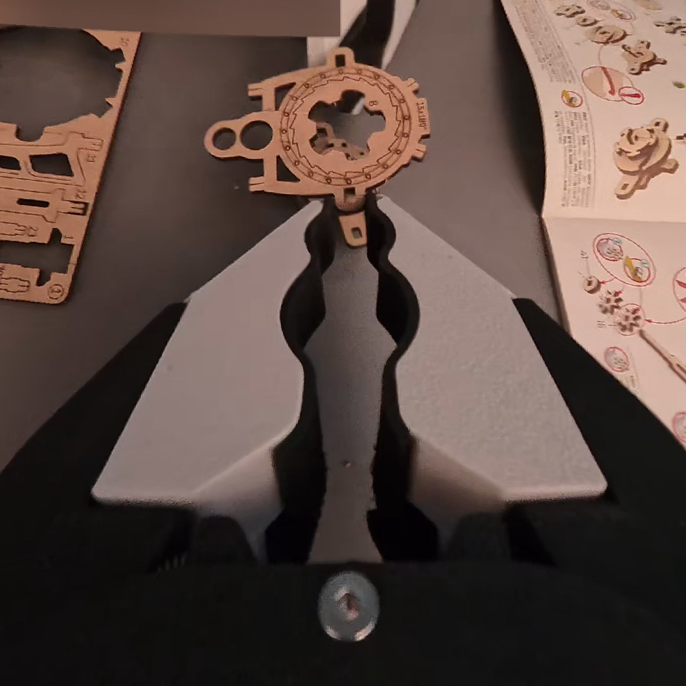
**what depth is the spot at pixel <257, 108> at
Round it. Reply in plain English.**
The spot at pixel <257, 108> has a depth from the camera of 0.20 meters.

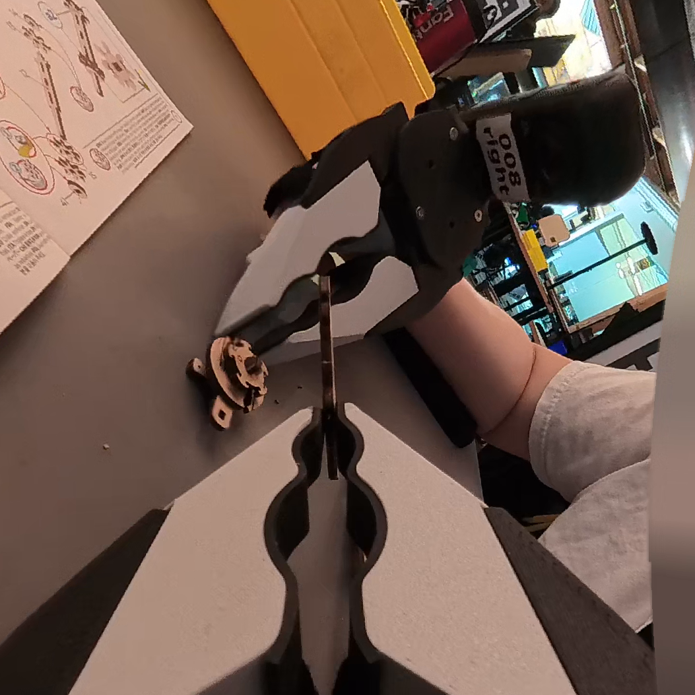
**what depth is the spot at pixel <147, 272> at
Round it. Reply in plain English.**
The spot at pixel <147, 272> has a depth from the camera of 0.22 meters.

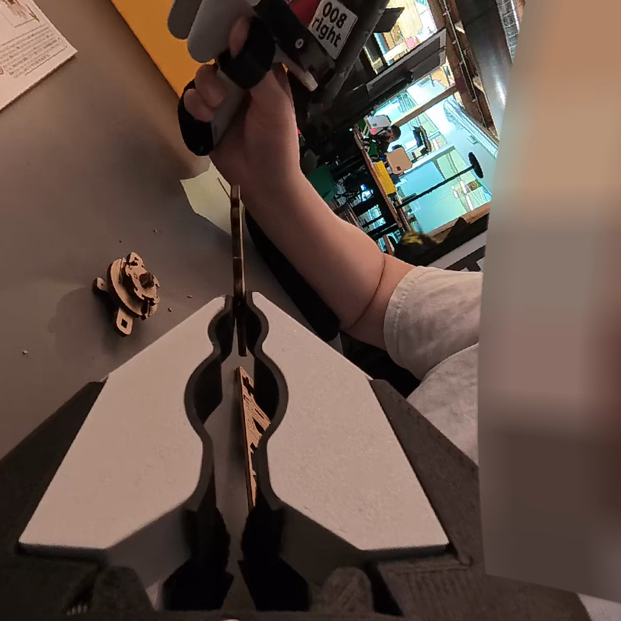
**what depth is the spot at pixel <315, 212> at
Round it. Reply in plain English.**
The spot at pixel <315, 212> has a depth from the camera of 0.43 meters.

